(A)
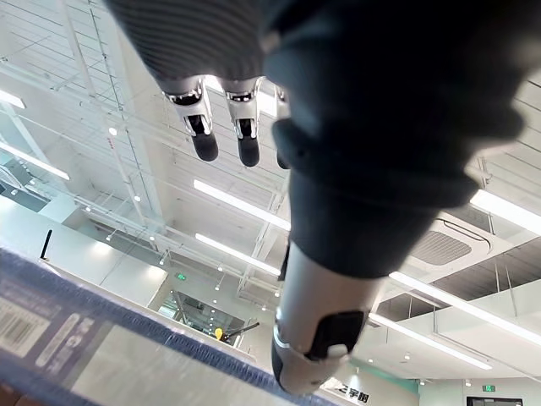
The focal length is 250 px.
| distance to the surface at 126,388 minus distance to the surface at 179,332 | -0.023 meters |
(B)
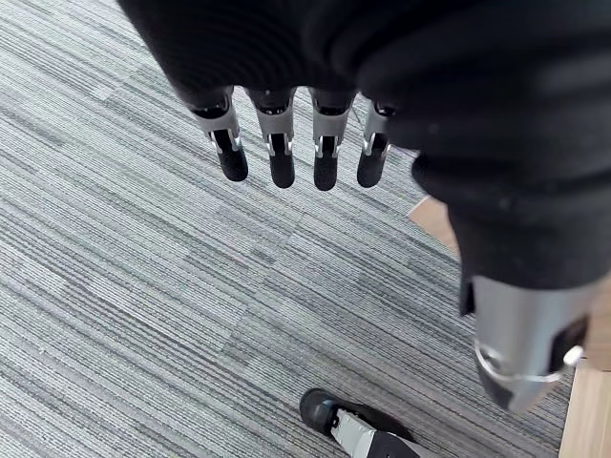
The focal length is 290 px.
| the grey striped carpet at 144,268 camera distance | 0.496 meters |
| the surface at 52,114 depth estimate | 0.568 meters |
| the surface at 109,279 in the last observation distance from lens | 0.483 meters |
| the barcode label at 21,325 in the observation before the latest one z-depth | 0.113 meters |
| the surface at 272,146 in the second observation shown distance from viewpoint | 0.161 meters |
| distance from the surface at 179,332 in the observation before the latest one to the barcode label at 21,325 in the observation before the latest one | 0.069 meters |
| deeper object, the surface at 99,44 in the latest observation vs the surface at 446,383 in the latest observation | The surface at 99,44 in the latest observation |
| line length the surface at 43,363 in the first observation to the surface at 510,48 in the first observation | 0.186 meters |
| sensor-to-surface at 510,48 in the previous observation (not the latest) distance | 0.044 meters |
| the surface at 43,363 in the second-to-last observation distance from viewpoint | 0.111 meters |
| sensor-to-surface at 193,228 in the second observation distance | 0.531 meters |
